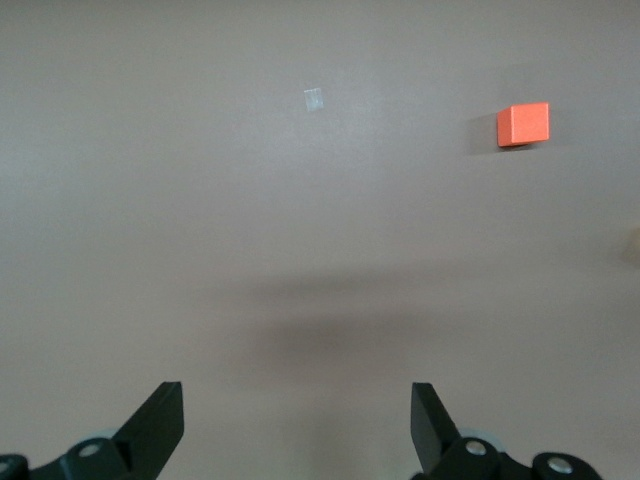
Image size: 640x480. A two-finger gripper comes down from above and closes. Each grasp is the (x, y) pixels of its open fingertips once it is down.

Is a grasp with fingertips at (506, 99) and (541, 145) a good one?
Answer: Yes

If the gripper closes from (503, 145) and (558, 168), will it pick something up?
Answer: No

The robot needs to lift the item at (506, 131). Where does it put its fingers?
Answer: [[517, 155], [518, 99]]

